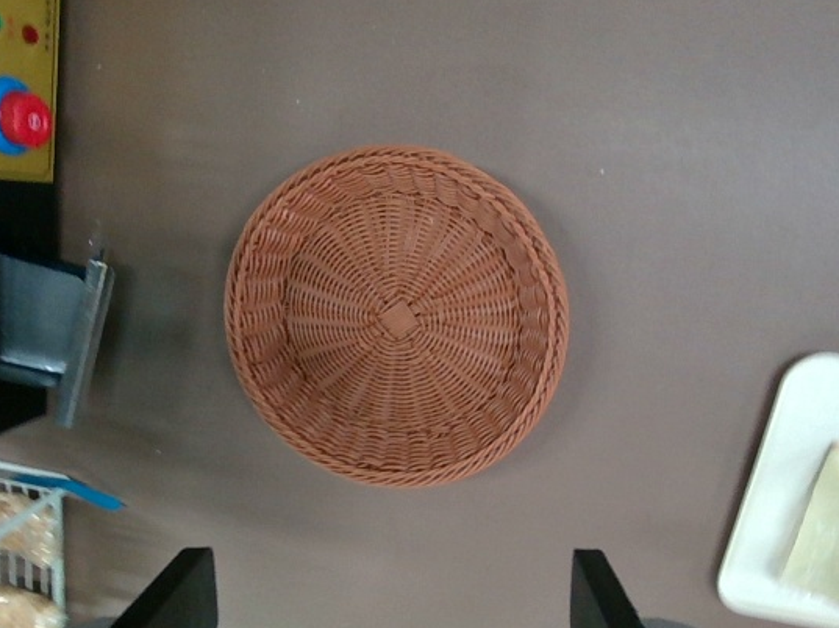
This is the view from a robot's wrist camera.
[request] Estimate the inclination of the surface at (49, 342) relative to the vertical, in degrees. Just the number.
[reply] 74
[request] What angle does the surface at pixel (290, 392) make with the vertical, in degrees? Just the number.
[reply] 35
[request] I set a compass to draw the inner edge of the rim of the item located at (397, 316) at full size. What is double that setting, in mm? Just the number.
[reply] 273
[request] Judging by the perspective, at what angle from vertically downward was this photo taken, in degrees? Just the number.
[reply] 15
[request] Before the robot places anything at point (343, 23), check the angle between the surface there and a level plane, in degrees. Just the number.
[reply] 0
